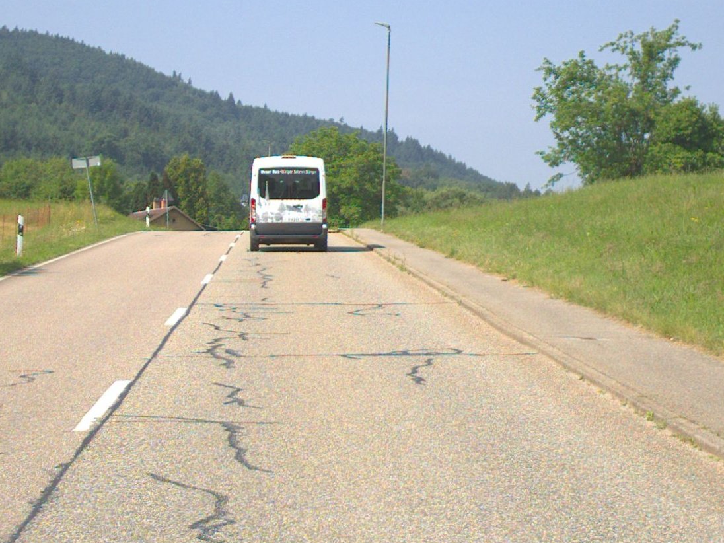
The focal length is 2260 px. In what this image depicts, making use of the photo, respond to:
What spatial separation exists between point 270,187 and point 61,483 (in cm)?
4482

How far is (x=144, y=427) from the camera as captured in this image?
49.8 feet

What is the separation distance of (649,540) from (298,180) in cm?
4687

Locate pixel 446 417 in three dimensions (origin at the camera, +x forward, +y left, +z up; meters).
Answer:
(16.07, -0.59, -1.03)

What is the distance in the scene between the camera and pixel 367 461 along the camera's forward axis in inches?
526

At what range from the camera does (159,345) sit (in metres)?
23.6

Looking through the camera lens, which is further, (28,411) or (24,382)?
(24,382)

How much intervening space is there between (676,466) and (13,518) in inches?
165

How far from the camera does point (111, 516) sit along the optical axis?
10859mm

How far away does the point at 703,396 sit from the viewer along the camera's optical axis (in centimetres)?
1716

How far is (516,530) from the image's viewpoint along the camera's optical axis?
10671mm

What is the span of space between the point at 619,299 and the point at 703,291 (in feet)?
5.16

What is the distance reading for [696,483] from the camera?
12.4 m

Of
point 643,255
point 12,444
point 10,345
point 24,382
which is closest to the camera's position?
point 12,444

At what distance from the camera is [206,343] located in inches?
938

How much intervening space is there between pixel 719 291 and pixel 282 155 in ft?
102

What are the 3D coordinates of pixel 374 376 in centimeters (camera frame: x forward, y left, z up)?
(1972, -11, -90)

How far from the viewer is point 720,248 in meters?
30.8

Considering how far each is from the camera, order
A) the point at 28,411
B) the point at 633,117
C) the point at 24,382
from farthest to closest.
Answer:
the point at 633,117 → the point at 24,382 → the point at 28,411

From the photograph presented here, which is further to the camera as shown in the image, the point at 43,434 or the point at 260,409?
the point at 260,409

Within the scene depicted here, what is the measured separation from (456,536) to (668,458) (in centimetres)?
345

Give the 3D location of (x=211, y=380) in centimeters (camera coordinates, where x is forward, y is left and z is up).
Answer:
(1915, 127, -91)

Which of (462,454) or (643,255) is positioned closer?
(462,454)
